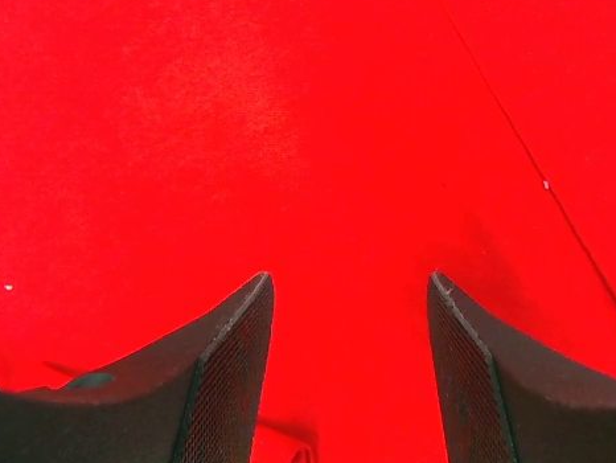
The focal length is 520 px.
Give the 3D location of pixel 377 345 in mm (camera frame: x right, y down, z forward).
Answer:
(30, 50, 225)

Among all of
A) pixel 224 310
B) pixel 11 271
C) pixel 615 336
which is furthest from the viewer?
pixel 11 271

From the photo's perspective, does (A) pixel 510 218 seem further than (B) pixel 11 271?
No

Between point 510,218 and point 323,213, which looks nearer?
point 510,218

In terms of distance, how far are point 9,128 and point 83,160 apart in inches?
1.93

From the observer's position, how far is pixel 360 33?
0.745 ft

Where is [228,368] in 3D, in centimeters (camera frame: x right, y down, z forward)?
(-1.4, 2.5, 9.7)

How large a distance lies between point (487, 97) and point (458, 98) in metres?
0.012

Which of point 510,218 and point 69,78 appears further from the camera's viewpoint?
point 69,78

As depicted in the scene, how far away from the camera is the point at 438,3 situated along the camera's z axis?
21.7cm

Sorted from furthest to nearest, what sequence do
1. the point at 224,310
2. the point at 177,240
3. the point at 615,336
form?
1. the point at 177,240
2. the point at 615,336
3. the point at 224,310

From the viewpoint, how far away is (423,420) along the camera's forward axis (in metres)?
0.219

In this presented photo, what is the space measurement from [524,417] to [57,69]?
28.1 cm

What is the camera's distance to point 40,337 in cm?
27.4

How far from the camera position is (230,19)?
24.5 cm

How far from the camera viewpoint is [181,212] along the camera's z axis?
25.1cm

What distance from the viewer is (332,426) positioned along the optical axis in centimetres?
23.1

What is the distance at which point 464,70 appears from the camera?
21.4 centimetres

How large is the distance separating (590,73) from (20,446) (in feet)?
0.729

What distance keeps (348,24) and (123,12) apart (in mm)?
115

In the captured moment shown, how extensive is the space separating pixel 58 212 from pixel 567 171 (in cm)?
24.1

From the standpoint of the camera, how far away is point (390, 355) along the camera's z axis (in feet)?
0.733

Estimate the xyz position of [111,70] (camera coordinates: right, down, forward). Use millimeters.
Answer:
(-97, -80, 263)
